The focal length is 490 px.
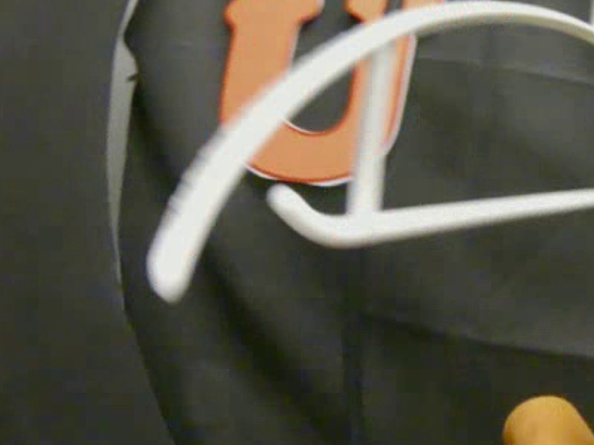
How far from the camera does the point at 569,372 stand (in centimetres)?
47.9

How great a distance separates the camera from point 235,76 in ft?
2.106

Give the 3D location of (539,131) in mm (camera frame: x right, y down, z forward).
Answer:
(261, -120, 470)

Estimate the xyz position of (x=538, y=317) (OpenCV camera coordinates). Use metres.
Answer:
(0.272, 0.127, 0.485)

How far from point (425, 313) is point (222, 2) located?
56.3 cm

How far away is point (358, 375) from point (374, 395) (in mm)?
225

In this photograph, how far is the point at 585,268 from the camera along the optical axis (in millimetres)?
450

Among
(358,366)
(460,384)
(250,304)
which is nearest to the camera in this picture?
(358,366)

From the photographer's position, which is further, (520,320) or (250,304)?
(250,304)

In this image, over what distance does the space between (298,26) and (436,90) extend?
21.8 centimetres

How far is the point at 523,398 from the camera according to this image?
0.515m

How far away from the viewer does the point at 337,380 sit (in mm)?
663

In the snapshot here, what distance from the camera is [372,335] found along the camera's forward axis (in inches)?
23.31

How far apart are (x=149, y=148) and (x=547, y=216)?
0.583 meters

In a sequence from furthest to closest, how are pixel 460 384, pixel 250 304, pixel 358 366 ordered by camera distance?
pixel 250 304 → pixel 460 384 → pixel 358 366

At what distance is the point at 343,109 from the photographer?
591 mm

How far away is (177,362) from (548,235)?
24.55 inches

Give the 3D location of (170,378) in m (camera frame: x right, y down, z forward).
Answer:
(-0.246, 0.284, 0.778)

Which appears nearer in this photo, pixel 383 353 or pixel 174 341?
pixel 383 353

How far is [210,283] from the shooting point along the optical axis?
708 millimetres

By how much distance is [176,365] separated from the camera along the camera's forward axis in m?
0.769

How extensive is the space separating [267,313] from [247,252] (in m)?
0.099
